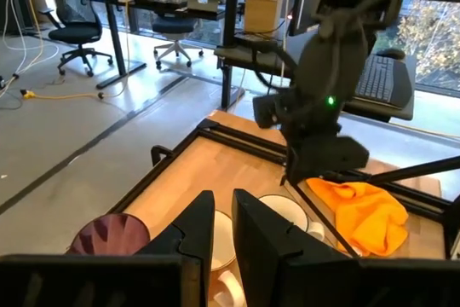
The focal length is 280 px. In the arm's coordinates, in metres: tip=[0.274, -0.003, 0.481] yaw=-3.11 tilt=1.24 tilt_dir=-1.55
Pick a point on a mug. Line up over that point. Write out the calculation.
Mug: at (278, 203)
Going straight down, the gripper lands: below the picture
Gap right in the picture ≈ 0.121 m
Gap up in the picture ≈ 0.210 m
Picture right, in the arm's axes = (cos(yaw), sin(yaw)) = (cos(-3.11), sin(-3.11)) = (-1.000, -0.032)
Picture up, in the arm's axes = (-sin(yaw), cos(yaw)) = (0.032, -1.000)
Move = gap right × picture right + gap up × picture up = 0.121 × (-1.000, -0.032) + 0.210 × (0.032, -1.000) = (-0.114, -0.214) m
New position = tip + move = (0.274, -0.003) + (-0.114, -0.214) = (0.160, -0.217) m
Distance to move = √((-0.114)² + (-0.214)²) = 0.242 m
Lined up before the move (within 0.02 m)? 0.242 ≥ 0.02, so no
